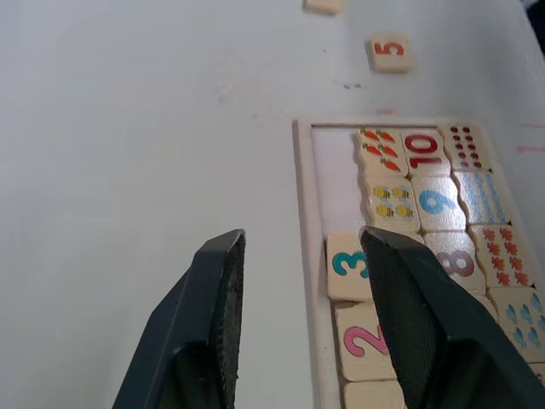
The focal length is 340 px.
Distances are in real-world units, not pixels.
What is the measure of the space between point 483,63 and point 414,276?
0.868ft

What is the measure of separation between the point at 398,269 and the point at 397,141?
159 millimetres

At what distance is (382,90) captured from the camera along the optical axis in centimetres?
23.9

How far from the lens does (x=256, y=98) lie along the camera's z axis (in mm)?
227

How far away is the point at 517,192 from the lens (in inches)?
8.22

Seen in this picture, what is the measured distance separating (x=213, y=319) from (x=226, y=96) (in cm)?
19.0

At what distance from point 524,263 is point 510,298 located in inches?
0.95

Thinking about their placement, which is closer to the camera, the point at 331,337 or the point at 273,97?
the point at 331,337

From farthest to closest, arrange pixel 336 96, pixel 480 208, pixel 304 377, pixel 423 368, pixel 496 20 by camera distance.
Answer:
pixel 496 20, pixel 336 96, pixel 480 208, pixel 304 377, pixel 423 368

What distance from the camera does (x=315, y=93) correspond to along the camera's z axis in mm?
233

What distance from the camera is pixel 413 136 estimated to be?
21.7 centimetres

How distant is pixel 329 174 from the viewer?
204mm

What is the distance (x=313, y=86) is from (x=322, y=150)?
0.054 meters

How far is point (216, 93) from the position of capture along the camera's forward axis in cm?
22.6

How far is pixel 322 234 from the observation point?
185 mm

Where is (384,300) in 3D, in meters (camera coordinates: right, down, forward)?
(0.028, 0.024, 0.084)

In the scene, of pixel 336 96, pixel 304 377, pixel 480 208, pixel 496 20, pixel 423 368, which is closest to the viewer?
pixel 423 368

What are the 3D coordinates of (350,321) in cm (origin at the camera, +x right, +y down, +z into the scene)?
(3.8, 5.9, 16.5)

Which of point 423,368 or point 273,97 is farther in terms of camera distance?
point 273,97

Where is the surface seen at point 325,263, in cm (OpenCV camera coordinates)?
(2.8, 3.2, 17.9)

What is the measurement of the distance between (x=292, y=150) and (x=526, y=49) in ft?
0.729

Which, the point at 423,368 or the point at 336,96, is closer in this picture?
the point at 423,368

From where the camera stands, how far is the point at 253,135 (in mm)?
213
